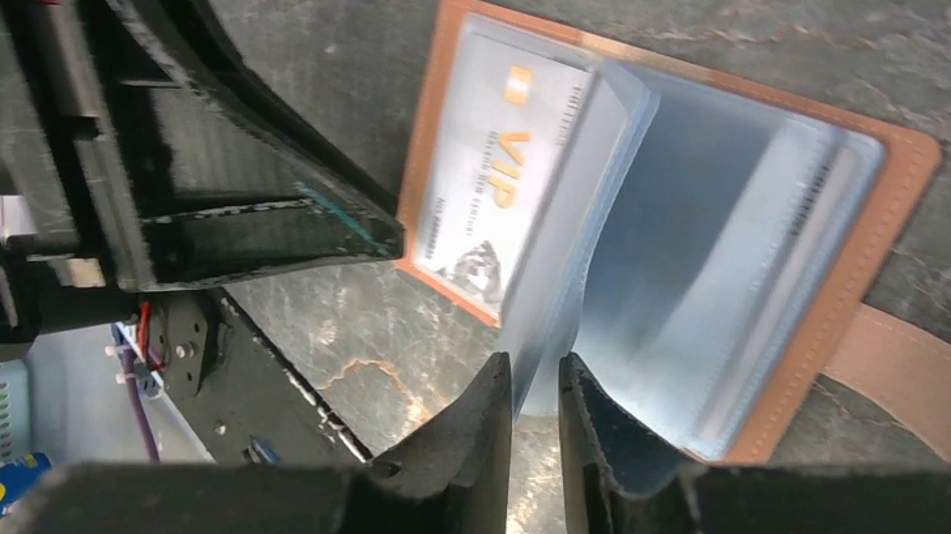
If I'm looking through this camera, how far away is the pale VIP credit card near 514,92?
approx. 181 millimeters
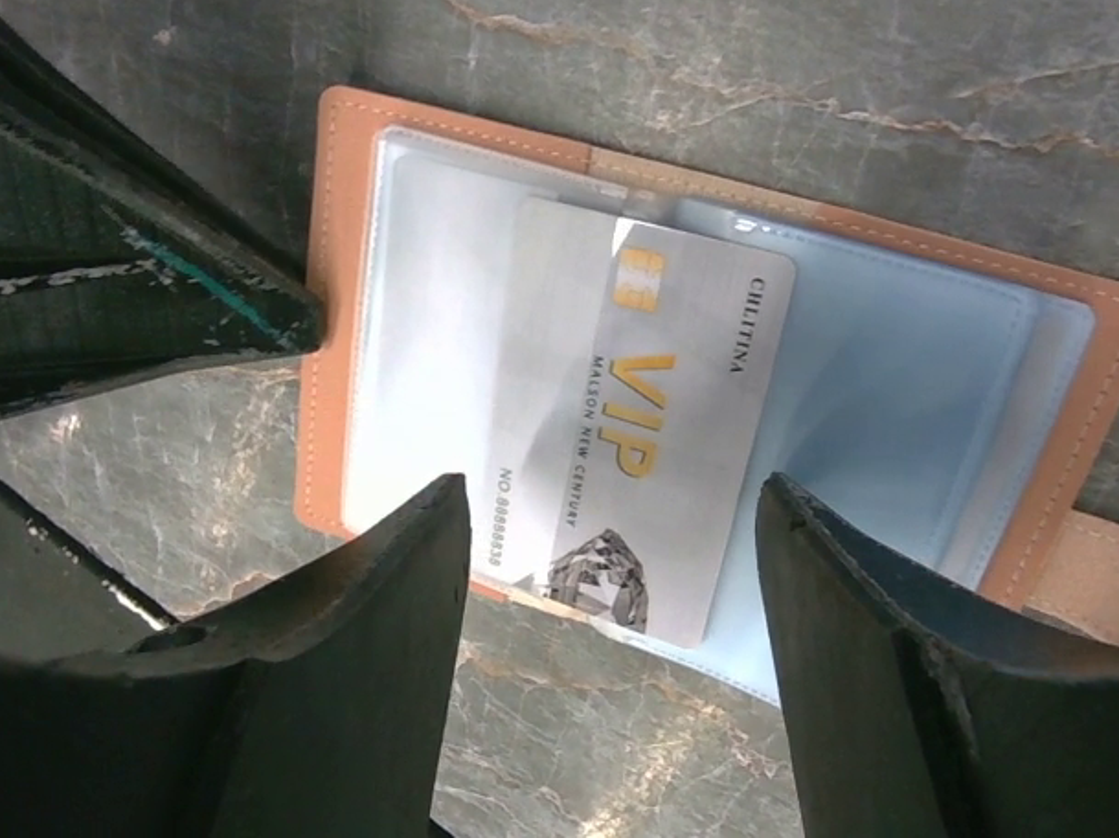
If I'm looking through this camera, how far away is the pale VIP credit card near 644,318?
approx. 155 millimeters
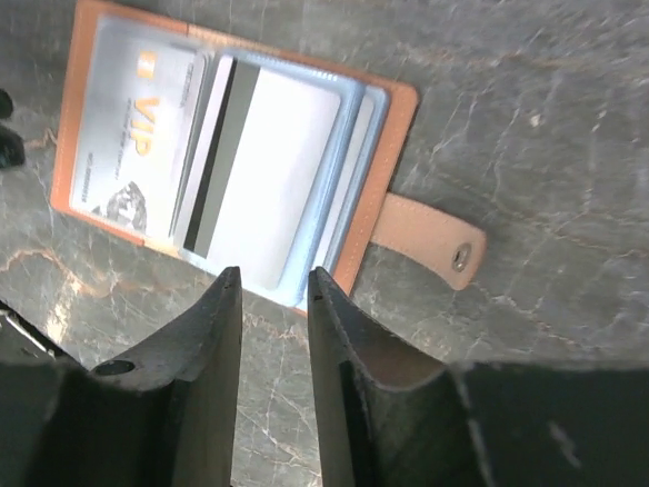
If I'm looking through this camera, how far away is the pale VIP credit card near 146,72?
approx. 212 millimeters
